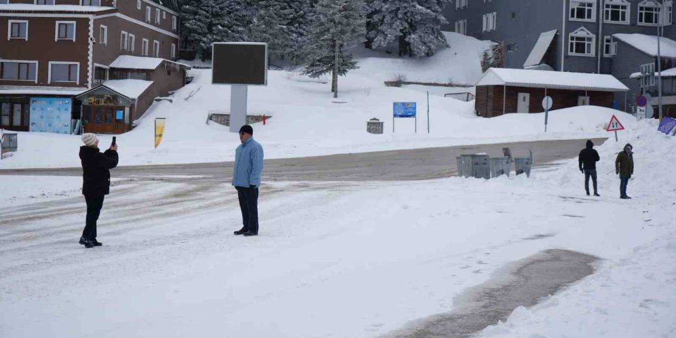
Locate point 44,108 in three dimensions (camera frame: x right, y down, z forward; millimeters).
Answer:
(-21407, -4405, 49688)

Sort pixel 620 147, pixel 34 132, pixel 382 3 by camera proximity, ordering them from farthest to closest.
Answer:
pixel 382 3, pixel 34 132, pixel 620 147

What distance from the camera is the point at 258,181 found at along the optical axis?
11.4 m

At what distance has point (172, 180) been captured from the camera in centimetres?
2219

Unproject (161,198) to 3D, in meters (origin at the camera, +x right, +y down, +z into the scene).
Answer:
(-4.46, 0.74, 17.27)

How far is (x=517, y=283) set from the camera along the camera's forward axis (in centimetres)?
819

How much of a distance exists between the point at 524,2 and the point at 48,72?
42.0 meters

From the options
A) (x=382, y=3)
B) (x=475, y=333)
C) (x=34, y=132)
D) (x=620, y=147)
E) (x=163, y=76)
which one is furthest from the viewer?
(x=382, y=3)

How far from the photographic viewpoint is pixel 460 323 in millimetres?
6383

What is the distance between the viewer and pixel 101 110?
162ft

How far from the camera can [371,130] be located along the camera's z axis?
45531 millimetres

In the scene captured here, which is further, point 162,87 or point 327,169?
point 162,87

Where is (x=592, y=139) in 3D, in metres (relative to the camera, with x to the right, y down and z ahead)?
(15.05, -1.77, 40.38)

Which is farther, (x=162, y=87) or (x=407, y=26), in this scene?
(x=407, y=26)

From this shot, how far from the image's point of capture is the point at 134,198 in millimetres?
17156

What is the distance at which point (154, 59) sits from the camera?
55531 millimetres

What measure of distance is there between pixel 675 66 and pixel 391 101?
22691mm

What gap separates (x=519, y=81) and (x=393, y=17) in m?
18.7

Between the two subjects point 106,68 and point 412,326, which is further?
point 106,68

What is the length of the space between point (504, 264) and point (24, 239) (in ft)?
24.2

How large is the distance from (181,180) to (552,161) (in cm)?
1610

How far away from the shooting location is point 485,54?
67.4 meters

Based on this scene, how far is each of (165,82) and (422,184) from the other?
4001 centimetres
